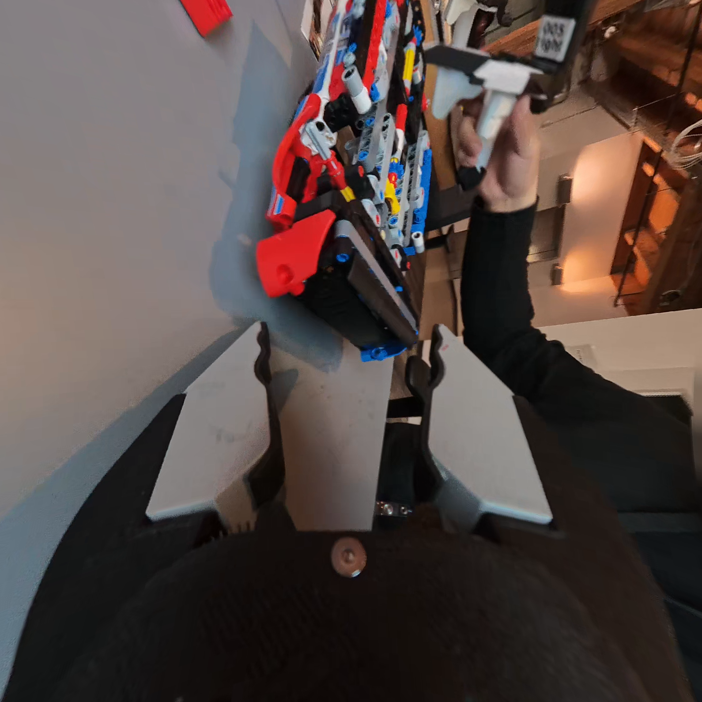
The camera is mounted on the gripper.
[request] please estimate depth for the grey worktop near (114, 190)
In inches, please.
[reply] 3.8 inches
[request] From this vantage point, how far off is point (457, 398) (inches)?
[reply] 3.5 inches
[request] Tell me how far it is between point (672, 570) and the red curved panel near (290, 262). In inches, please.
[reply] 15.0 inches
[request] Guess how far the red curved panel near (290, 262) is from the lens. In inches, please.
[reply] 4.7 inches
[request] If you measured from the camera, would point (658, 420) or point (629, 335) be closer?
[reply] point (658, 420)
[request] how far away is point (178, 65) from the camera in this shot
In inches, please.
[reply] 4.9 inches
